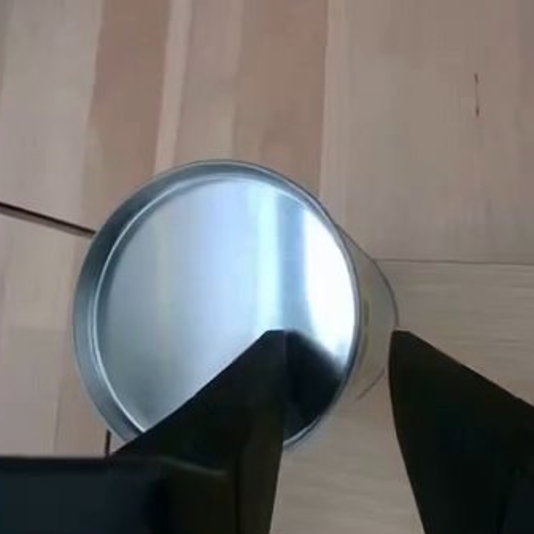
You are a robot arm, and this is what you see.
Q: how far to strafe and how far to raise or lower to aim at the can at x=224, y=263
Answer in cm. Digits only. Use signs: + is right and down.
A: [-2.4, -1.5]
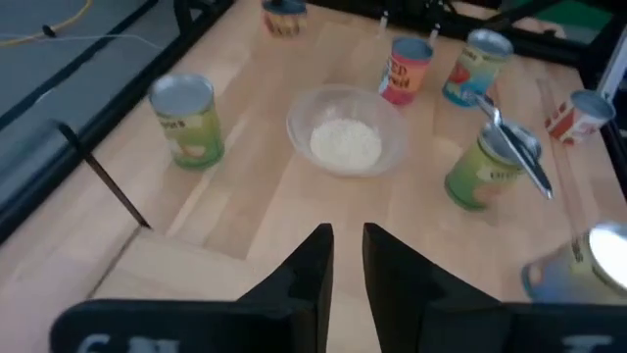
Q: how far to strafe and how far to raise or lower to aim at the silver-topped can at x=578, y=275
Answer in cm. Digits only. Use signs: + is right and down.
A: [+23.1, +12.6]
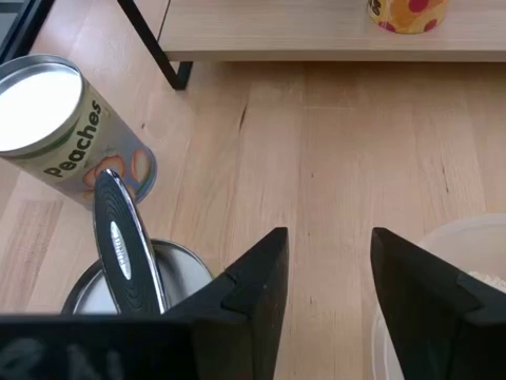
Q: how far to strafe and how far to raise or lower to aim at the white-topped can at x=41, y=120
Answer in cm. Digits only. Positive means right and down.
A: [-15.5, -2.6]
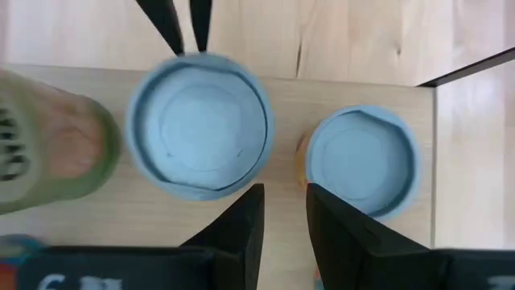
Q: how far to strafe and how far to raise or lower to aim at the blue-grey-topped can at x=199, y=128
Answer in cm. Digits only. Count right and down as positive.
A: [-3.8, -2.3]
